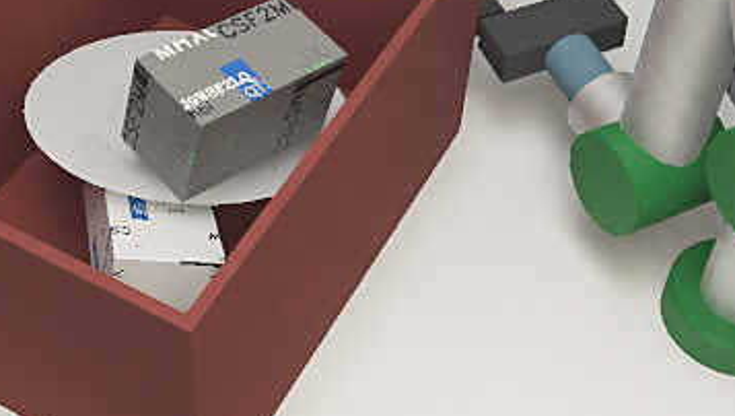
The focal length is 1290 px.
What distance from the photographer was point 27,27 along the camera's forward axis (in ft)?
3.14

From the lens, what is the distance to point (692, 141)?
0.90m

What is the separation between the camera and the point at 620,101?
37.34 inches

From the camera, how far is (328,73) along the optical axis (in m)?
0.87

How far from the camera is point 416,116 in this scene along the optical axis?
0.94 meters

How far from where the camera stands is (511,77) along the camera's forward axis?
3.350 ft

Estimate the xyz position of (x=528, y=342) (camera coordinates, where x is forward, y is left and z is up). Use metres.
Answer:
(0.959, -0.117, -0.098)

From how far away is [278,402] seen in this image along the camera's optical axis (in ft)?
2.98

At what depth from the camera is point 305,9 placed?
3.476 ft

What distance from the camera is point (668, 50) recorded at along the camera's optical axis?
0.85m

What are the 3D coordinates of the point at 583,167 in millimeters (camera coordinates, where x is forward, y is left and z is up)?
(950, -157, 30)
